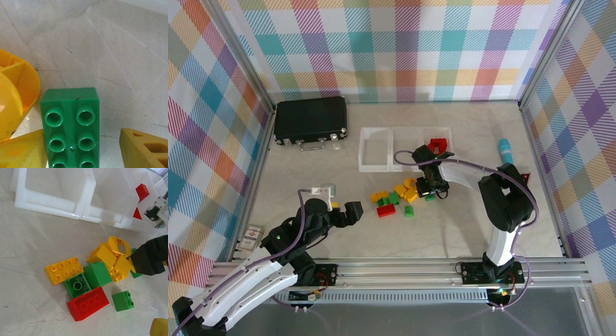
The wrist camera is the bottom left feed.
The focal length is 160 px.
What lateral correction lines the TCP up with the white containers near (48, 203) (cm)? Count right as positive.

-3.3

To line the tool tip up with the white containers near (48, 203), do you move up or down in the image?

up

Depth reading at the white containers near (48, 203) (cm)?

26.4

